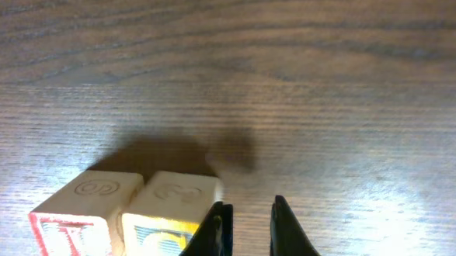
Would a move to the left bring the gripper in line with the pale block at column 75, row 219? Yes.
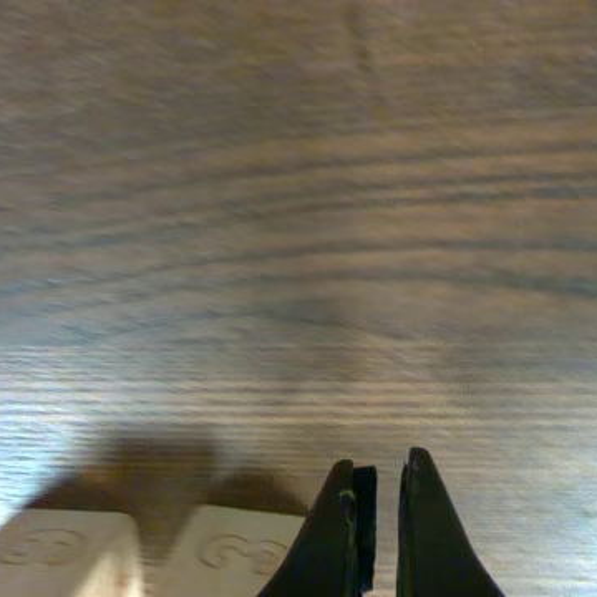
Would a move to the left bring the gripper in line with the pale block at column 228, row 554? Yes.
